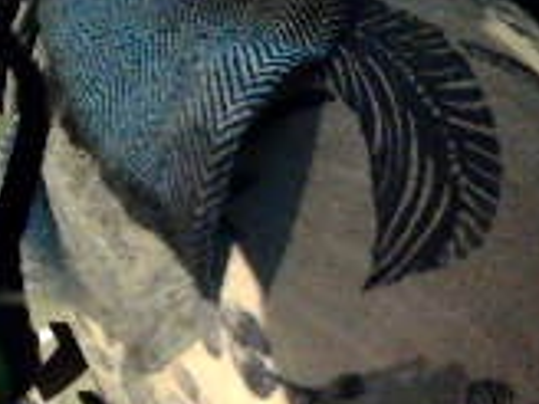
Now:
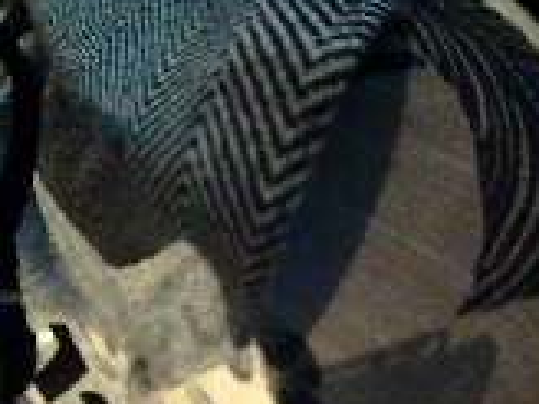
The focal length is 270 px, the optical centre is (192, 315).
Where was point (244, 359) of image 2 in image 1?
[215, 337]
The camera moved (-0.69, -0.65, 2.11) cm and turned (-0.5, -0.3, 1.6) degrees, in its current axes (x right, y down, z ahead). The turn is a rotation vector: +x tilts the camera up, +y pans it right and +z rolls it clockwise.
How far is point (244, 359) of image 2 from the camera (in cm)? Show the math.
Match in image 1: (215, 337)
Lens distortion: small
With the camera's turn undone = (215, 337) rotated by (0.5, 0.3, -1.6) degrees = (217, 334)
Disparity in x = 217 − 244 = -27 px
Pixels from centre = 217 − 192 = 25 px
Depth = (focal length × move right − pixels from centre × move ahead) / disparity = (270 × (-0.69) − 25 × 2.11) / (-27) = (-186.3 − 52.75) / (-27) = -239.05 / (-27) = 8.9 cm
